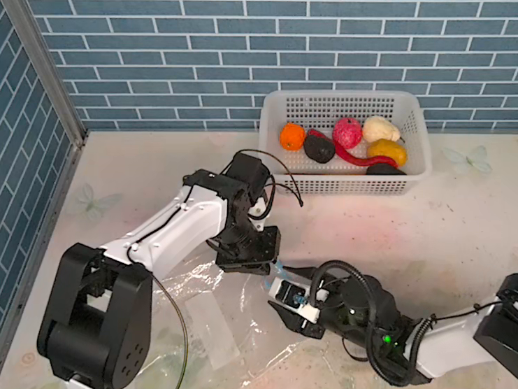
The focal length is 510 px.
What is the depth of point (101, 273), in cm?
52.9
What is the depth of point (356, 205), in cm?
109.2
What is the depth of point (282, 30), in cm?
105.2
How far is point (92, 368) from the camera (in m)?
0.496
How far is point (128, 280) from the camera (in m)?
0.491
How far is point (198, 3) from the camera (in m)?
1.008
